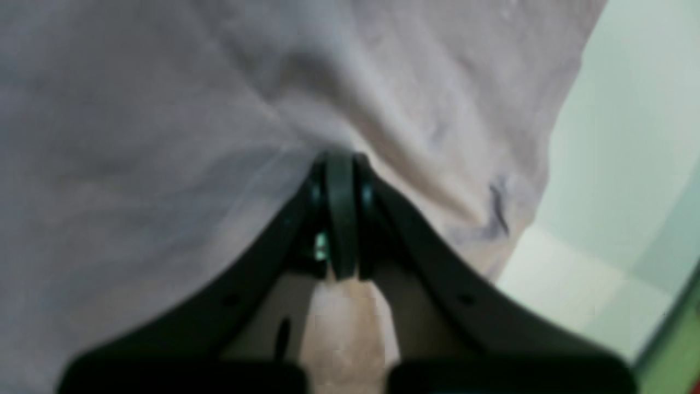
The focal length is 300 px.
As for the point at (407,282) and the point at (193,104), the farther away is the point at (193,104).
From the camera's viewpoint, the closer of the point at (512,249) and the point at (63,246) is the point at (63,246).
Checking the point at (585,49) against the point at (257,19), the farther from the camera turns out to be the point at (585,49).
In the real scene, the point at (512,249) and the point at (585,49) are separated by 102 mm, point to point.
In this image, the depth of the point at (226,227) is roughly 113 mm.
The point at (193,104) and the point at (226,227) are 45 mm apart.
